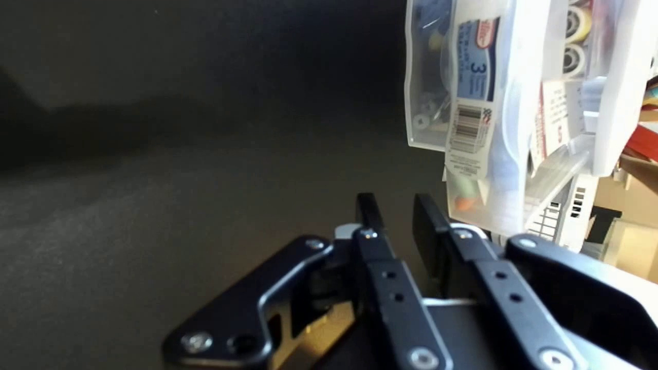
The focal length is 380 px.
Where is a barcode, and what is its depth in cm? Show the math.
Position in the image: (467, 130)
Edges: (463, 151), (472, 106)
Size in pixels = sqrt((472 - 463)**2 + (151 - 106)**2) = 46 px
True size ~ 2.4 cm
Distance = focal length * true size / size in pixels = 380 * 2.4 / 46 = 19.8 cm
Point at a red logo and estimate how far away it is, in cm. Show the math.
Position in the image: (485, 24)
Edges: (484, 48), (487, 20)
Size in pixels = sqrt((487 - 484)**2 + (48 - 20)**2) = 28 px
True size ~ 1.3 cm
Distance = focal length * true size / size in pixels = 380 * 1.3 / 28 = 17.6 cm
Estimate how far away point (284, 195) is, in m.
0.281
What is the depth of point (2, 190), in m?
0.161
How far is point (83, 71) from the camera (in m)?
0.174
